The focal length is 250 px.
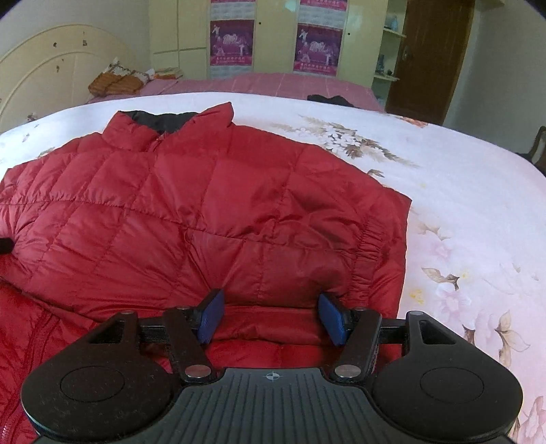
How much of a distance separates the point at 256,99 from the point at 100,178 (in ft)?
1.084

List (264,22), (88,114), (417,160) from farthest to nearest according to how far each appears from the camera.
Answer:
(264,22)
(88,114)
(417,160)

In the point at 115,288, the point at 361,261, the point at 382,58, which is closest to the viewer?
the point at 115,288

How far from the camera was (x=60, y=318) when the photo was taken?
119mm

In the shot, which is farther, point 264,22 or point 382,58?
point 382,58

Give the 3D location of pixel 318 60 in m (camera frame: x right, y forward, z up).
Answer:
(0.365, 1.772, 1.503)

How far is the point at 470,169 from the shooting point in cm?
33.1

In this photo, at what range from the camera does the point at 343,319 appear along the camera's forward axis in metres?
0.099

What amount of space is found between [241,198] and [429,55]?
3.015 m

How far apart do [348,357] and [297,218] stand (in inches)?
4.79

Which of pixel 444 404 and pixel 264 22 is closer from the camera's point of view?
pixel 444 404

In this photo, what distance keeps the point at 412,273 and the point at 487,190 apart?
0.886 ft

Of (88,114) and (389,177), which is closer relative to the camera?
(389,177)

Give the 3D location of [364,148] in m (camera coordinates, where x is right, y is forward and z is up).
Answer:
(0.121, 0.319, 0.122)

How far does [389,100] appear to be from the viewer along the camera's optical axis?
7.526 ft

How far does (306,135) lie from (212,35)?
211.2 centimetres

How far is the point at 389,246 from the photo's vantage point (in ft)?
0.595

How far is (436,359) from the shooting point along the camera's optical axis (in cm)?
5.6

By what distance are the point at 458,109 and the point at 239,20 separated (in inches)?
99.25

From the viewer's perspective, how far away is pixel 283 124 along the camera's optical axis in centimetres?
34.6

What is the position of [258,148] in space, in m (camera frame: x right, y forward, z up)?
(-0.018, 0.261, 0.095)

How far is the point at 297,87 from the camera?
4.297 feet

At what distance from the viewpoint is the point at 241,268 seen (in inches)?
6.09
